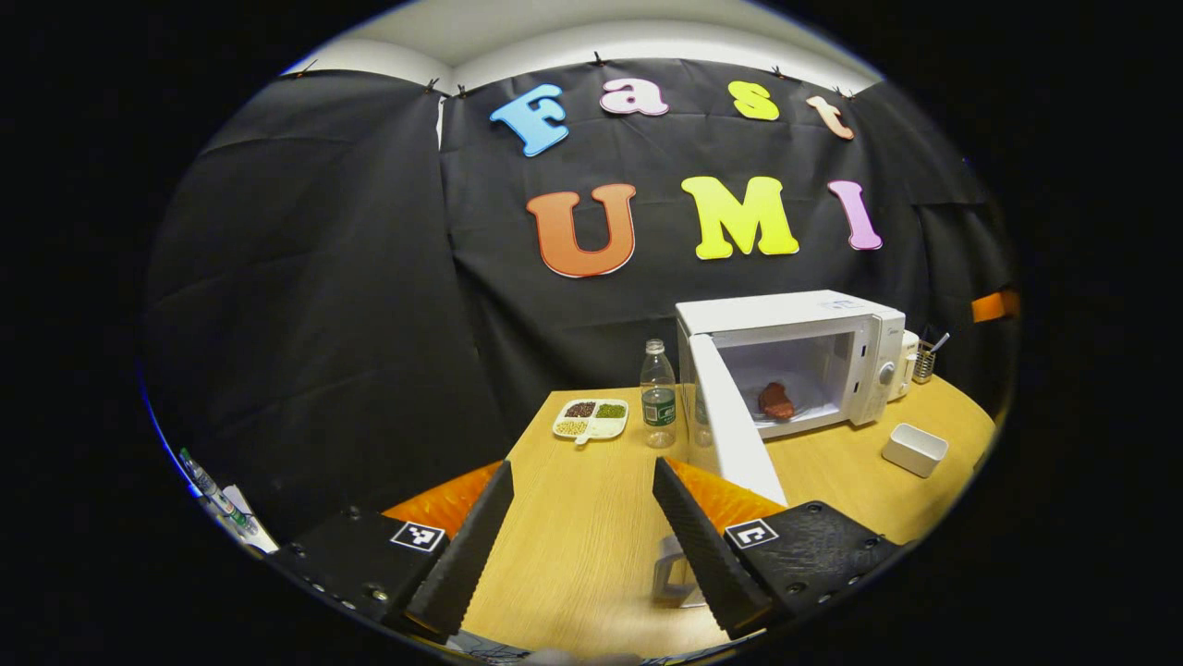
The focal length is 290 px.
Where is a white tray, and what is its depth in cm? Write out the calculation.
Pixel: (602, 428)
Edges: (554, 421), (626, 421)
Size in pixels = 626 - 554 = 72 px
Actual size ≈ 15.1 cm
Depth = focal length * actual size / size in pixels = 290 * 15.1 / 72 = 60.8 cm
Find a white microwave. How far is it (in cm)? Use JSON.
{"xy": [733, 357], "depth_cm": 57.0}
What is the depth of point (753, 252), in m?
0.743
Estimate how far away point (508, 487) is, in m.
0.129
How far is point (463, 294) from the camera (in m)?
0.775
